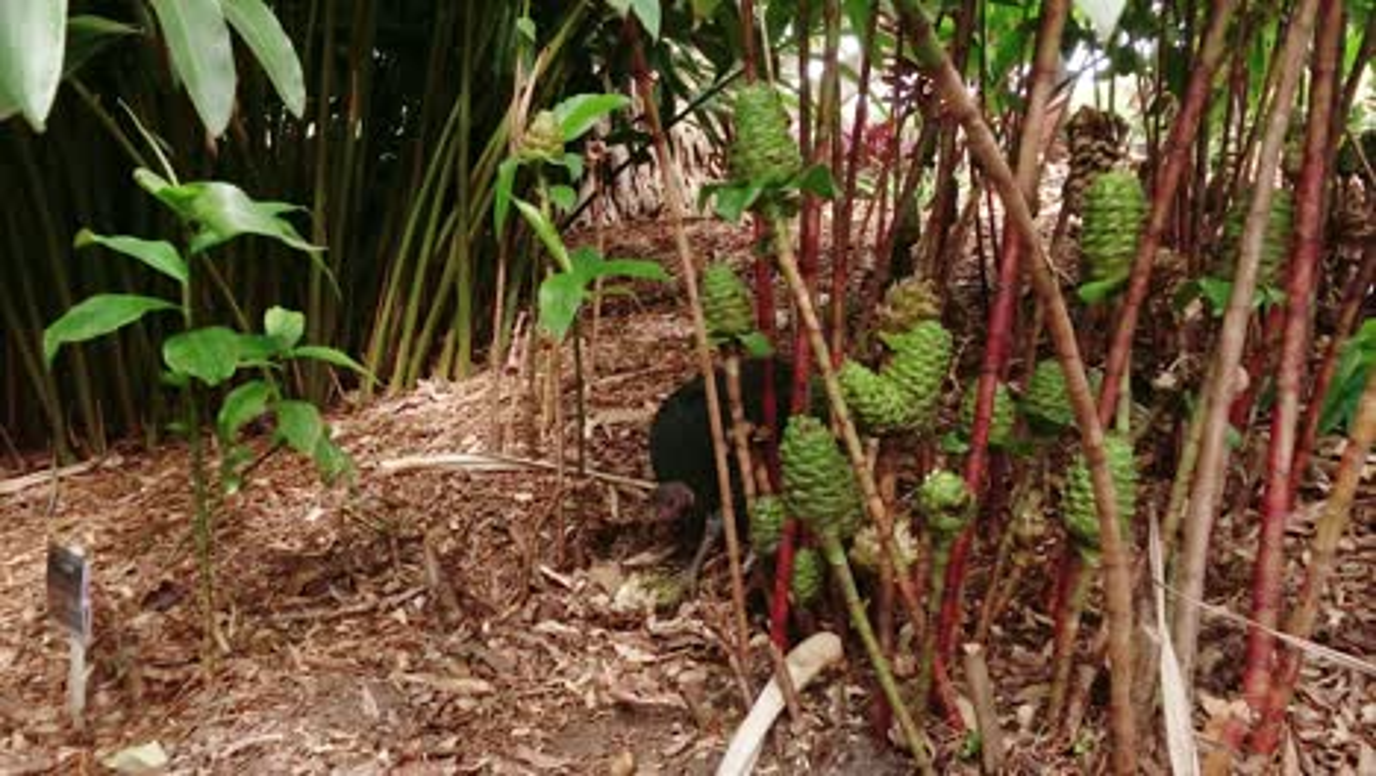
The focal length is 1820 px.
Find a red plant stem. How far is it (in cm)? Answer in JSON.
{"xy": [698, 345], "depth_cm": 214.8}
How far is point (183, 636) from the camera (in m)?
2.605
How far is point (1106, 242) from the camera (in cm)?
189.5
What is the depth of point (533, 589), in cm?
260.7
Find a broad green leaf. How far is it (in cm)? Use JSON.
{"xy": [224, 213], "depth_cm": 218.6}
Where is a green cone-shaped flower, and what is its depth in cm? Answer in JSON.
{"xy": [818, 477], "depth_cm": 201.0}
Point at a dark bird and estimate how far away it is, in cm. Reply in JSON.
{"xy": [695, 454], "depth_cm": 257.2}
